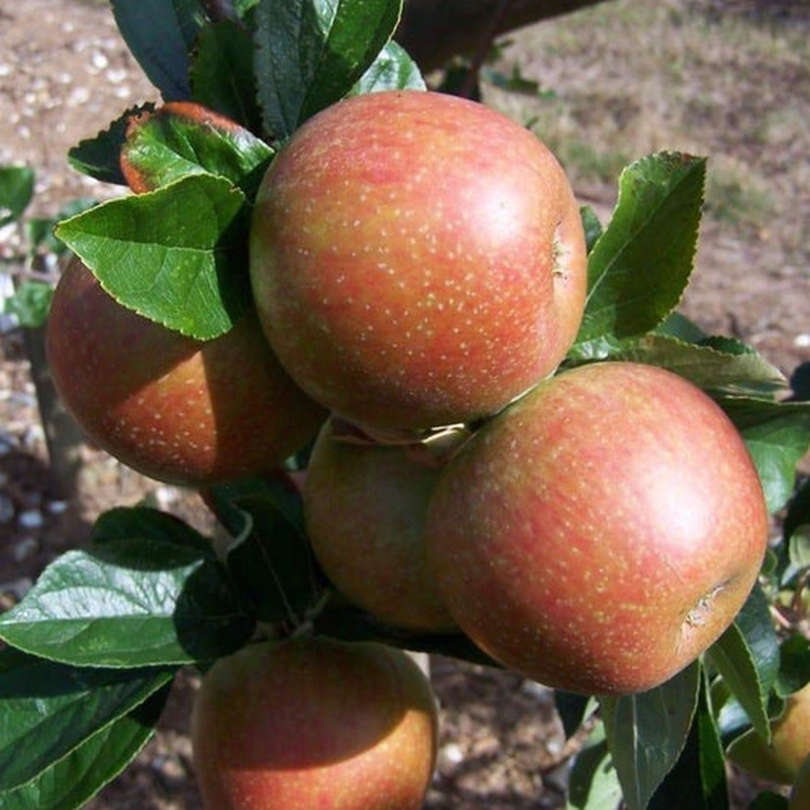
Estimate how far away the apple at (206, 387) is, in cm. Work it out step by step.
Opposite edges: (46, 337), (322, 423)
Physical size ≈ 6.3 cm
Apparent size = √((322 − 46)² + (423 − 337)²) = 289 px
Focal length ≈ 1000 px
Distance from the camera = focal length × physical size / apparent size = 1000 × 6.3 / 289 = 21.8 cm
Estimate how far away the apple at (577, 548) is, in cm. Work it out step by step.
Opposite edges: (427, 529), (769, 529)
Physical size ≈ 7.2 cm
Apparent size = 769 − 427 = 342 px
Distance from the camera = focal length × physical size / apparent size = 1000 × 7.2 / 342 = 21.1 cm
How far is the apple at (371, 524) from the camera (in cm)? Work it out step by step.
Opposite edges: (330, 418), (453, 628)
Physical size ≈ 6.1 cm
Apparent size = √((453 − 330)² + (628 − 418)²) = 243 px
Distance from the camera = focal length × physical size / apparent size = 1000 × 6.1 / 243 = 25.1 cm
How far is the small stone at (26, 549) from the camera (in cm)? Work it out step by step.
Opposite edges: (13, 558), (35, 539)
Physical size ≈ 2.7 cm
Apparent size = √((35 − 13)² + (558 − 539)²) = 29 px
Distance from the camera = focal length × physical size / apparent size = 1000 × 2.7 / 29 = 93.1 cm
